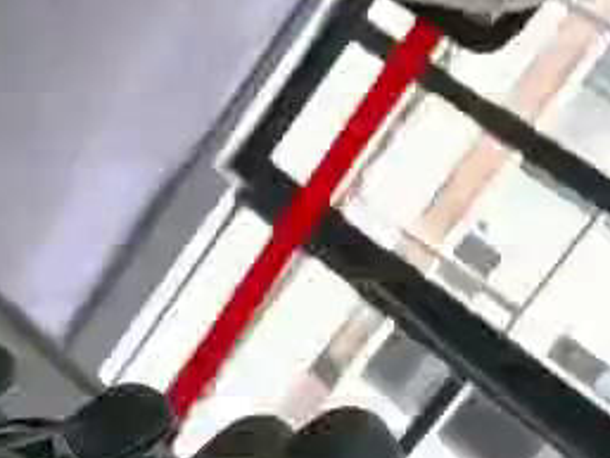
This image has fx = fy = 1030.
<question>Of the two, point (126, 22) and point (93, 207), which one is farther back?</question>
<answer>point (93, 207)</answer>
<question>Find out if point (518, 193) is farther than 9.5 m from the camera
Reply YES or NO.</question>
<answer>NO</answer>
<question>Please report the distance between the lens and point (129, 233). I need it in metres.</question>
<answer>3.76 m</answer>
